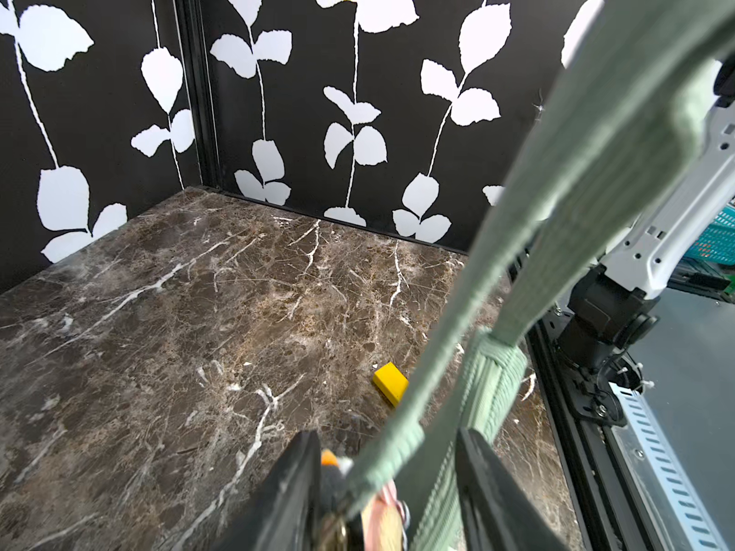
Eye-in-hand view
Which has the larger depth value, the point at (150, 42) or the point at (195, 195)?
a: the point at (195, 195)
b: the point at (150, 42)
a
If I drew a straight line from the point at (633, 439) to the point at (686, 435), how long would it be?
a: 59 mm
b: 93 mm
b
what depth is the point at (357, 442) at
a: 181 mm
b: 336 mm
b
